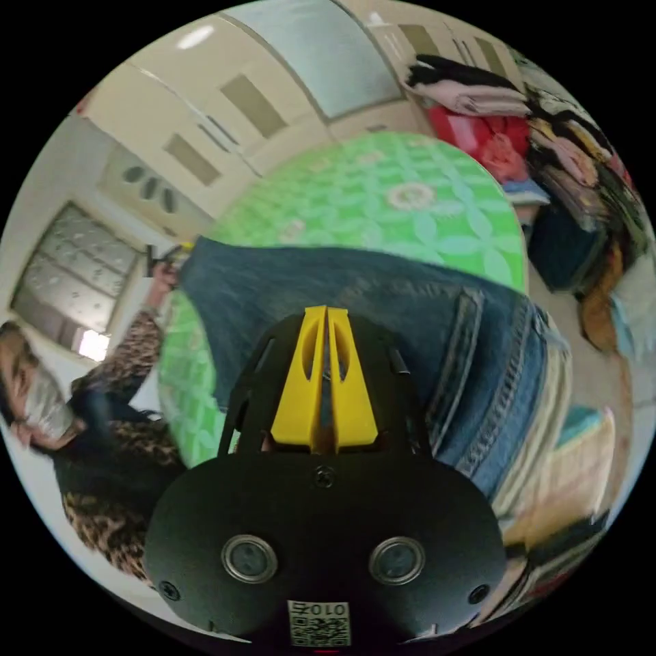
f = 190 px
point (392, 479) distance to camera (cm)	4.3
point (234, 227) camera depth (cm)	63.9
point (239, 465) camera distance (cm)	4.6
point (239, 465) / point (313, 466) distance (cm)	2.3
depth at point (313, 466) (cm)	4.7
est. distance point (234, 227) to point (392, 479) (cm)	85.4
